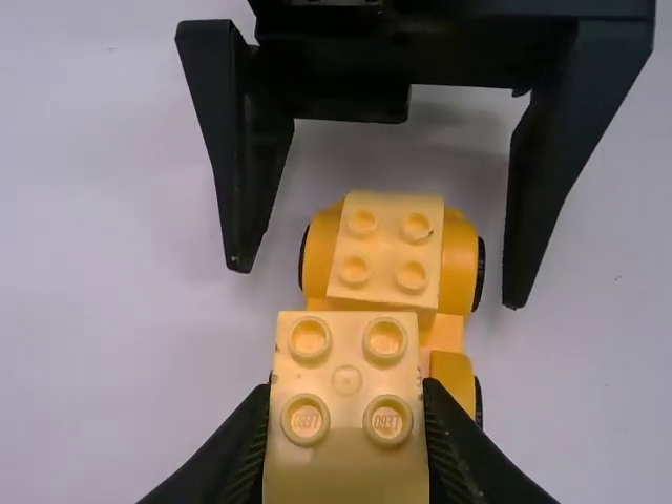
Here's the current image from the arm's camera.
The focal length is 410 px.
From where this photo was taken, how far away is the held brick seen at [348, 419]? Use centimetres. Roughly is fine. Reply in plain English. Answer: The estimated depth of the held brick seen at [348, 419] from the camera is 8 cm.
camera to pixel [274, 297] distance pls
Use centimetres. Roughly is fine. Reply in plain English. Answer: Relative to the camera, pixel [274, 297] sits at a depth of 16 cm.
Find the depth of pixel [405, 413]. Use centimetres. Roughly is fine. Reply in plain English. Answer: From where the picture was taken, pixel [405, 413] is about 8 cm away.
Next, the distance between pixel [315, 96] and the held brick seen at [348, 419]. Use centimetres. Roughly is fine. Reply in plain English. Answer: From pixel [315, 96] to the held brick seen at [348, 419] it is 13 cm.
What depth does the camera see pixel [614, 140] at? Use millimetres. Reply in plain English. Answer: The depth of pixel [614, 140] is 185 mm.
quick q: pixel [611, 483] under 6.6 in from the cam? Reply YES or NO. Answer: YES.
